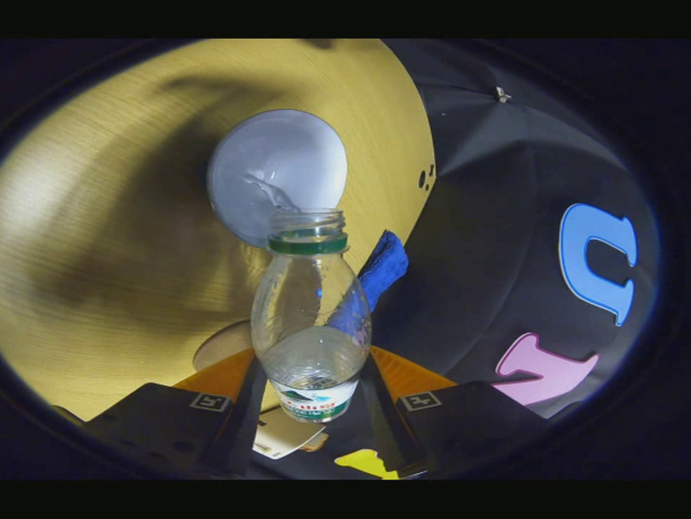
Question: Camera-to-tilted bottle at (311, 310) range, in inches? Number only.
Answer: 3.7

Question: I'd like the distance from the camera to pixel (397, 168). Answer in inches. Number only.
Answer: 13.3

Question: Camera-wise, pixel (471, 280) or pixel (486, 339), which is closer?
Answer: pixel (486, 339)

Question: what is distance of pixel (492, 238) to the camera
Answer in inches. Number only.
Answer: 17.5

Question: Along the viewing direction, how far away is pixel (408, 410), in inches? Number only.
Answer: 2.5

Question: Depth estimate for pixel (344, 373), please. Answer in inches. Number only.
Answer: 4.0

